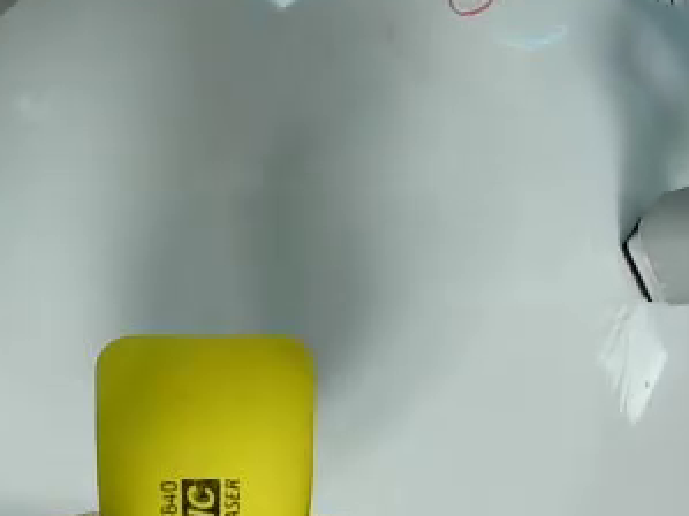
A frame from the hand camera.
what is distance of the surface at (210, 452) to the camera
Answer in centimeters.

The depth is 8.6 cm.

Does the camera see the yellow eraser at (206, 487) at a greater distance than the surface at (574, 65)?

Nope

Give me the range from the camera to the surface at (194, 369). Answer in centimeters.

Somewhere near 9.0 cm.

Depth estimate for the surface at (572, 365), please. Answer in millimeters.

It's roughly 214 mm from the lens.

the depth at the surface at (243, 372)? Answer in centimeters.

9.3 cm, roughly.

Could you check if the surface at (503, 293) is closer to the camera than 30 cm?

Yep

